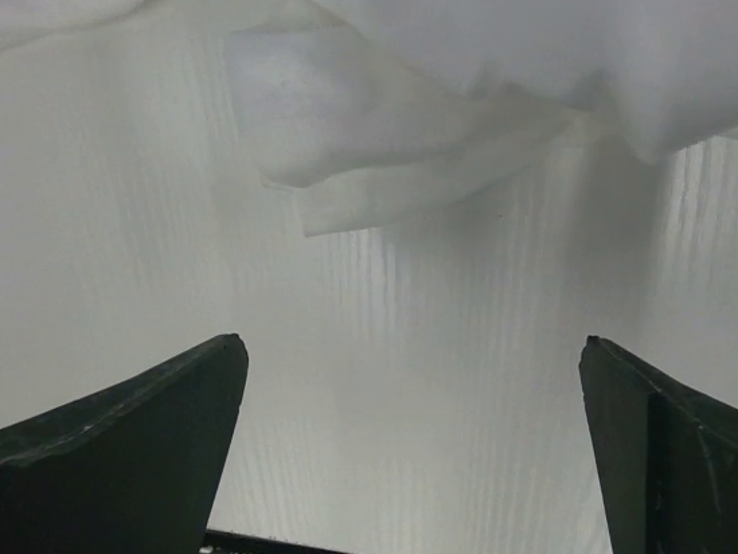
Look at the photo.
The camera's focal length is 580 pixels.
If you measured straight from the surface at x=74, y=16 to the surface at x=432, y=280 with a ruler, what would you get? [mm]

151

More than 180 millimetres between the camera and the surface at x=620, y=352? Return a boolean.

False

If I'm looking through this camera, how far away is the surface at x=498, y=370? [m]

0.202

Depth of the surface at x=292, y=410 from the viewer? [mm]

238

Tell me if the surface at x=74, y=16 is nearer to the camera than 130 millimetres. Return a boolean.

False

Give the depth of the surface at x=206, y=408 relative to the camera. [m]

0.128

